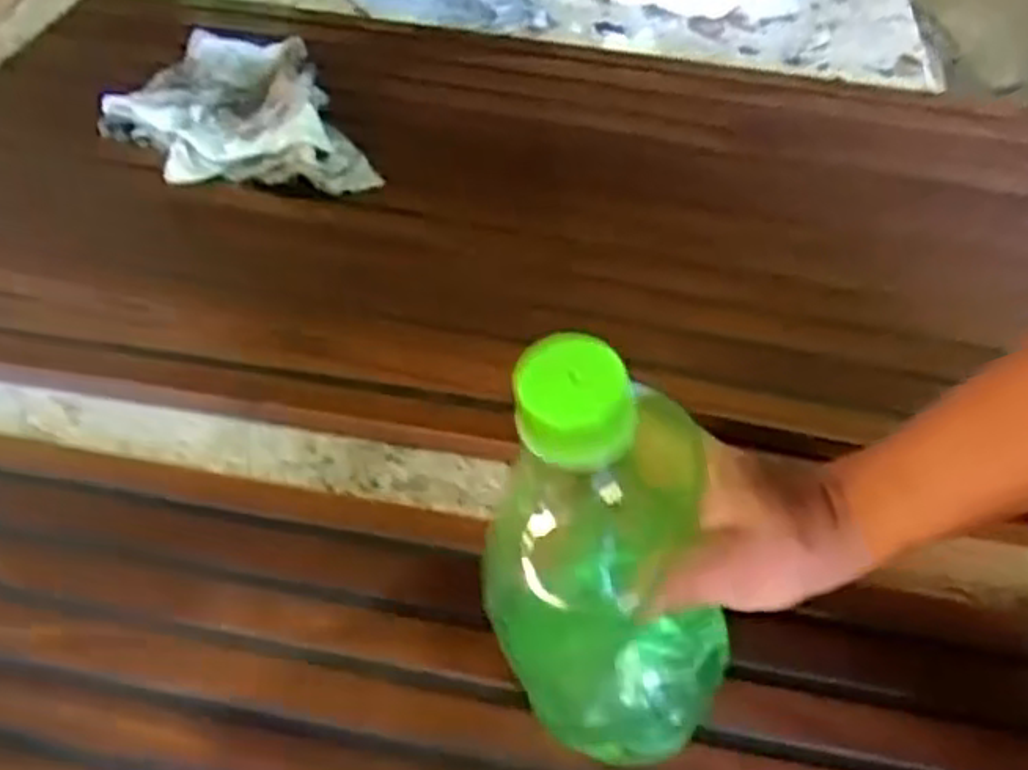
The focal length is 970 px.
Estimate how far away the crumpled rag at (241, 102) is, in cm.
65.4
